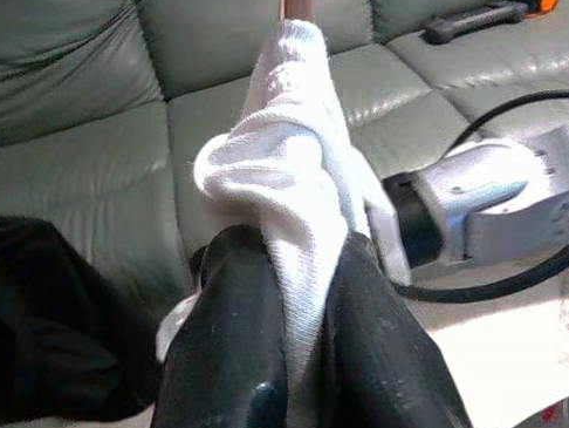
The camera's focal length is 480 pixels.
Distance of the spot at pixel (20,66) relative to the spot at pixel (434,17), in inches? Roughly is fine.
35in or so.
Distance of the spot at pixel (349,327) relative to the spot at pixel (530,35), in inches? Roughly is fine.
43in or so.
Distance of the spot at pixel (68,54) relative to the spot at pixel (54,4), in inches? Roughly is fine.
4in or so.
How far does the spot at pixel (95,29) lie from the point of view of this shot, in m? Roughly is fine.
0.98m.
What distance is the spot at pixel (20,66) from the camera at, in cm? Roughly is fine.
Roughly 97cm.
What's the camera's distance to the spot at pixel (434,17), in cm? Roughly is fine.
I'd say 104cm.
